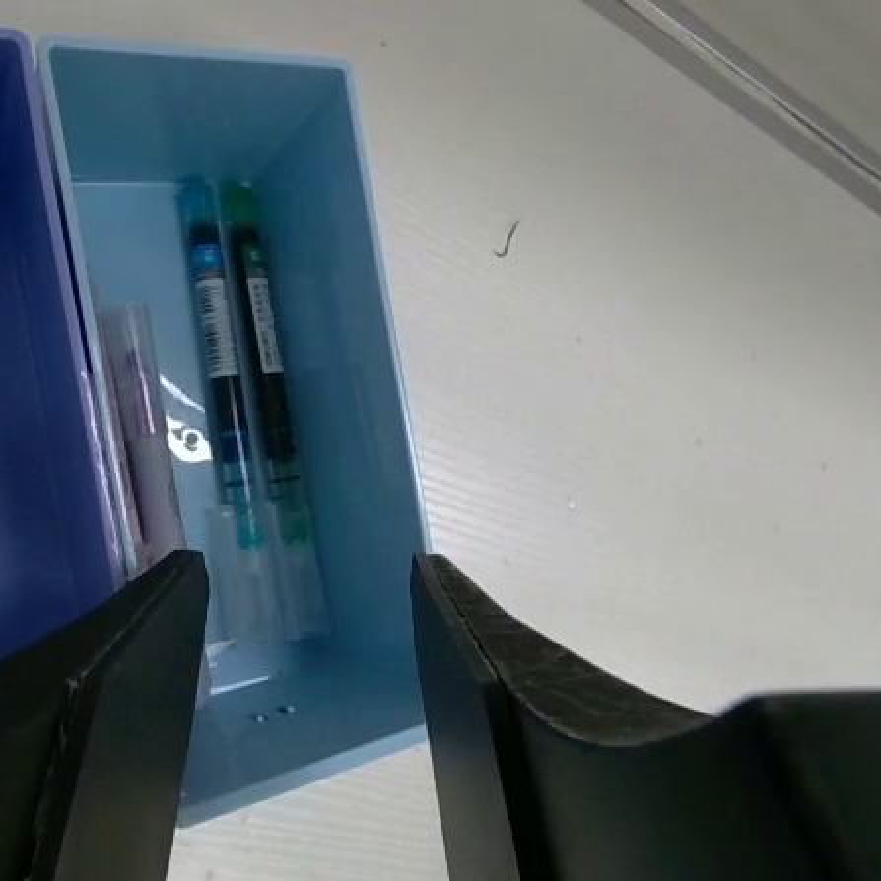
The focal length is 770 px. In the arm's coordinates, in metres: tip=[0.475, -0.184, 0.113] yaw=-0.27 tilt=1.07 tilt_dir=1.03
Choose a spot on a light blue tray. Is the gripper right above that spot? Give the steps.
Light blue tray: at (375, 464)
Spot straight below the gripper: (184, 571)
Gap right in the picture ≈ 0.038 m
Gap up in the picture ≈ 0.027 m
Picture right, in the arm's axes = (cos(yaw), sin(yaw)) = (cos(-0.27), sin(-0.27)) = (0.964, -0.267)
Picture up, in the arm's axes = (-sin(yaw), cos(yaw)) = (0.267, 0.964)
Move = gap right × picture right + gap up × picture up = 0.038 × (0.964, -0.267) + 0.027 × (0.267, 0.964) = (0.044, 0.016) m
New position = tip + move = (0.475, -0.184) + (0.044, 0.016) = (0.519, -0.168) m
Distance to move = √(0.044² + 0.016²) = 0.047 m
Lined up (within 0.02 m)? 0.047 ≥ 0.02, so no
